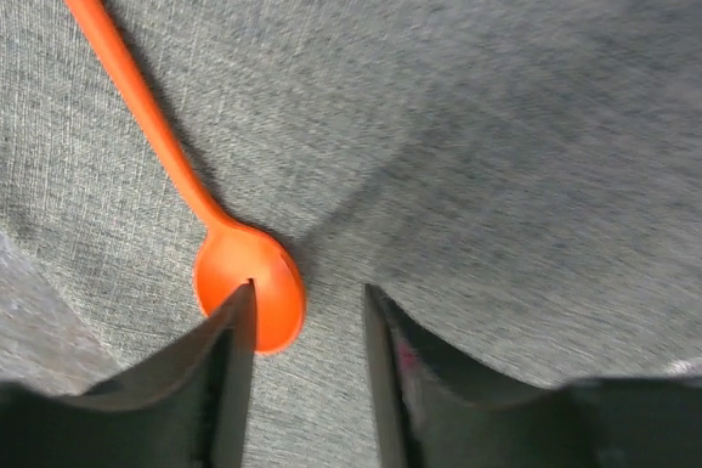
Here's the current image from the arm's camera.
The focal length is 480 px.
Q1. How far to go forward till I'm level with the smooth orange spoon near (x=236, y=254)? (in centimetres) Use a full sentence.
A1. For the fingertips to be even with the smooth orange spoon near (x=236, y=254), the arm must advance 1.4 cm.

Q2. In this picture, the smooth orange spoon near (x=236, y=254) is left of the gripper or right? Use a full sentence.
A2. Compared with the jaws, the smooth orange spoon near (x=236, y=254) is off to the left.

